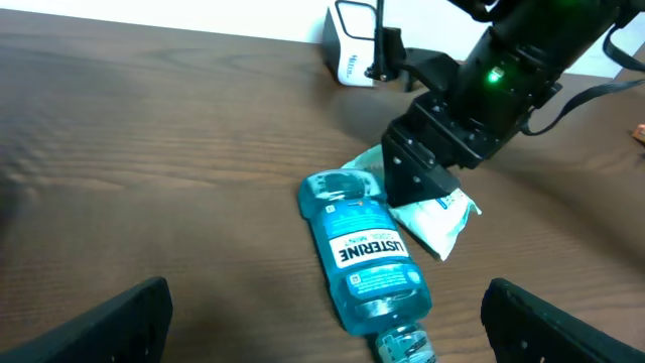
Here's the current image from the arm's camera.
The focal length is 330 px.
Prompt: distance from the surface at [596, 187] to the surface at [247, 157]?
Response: 18.0 inches.

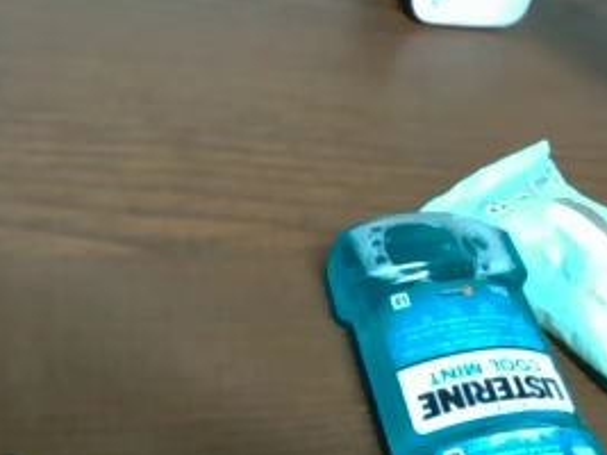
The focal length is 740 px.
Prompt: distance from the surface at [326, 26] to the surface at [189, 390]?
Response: 10.9 inches.

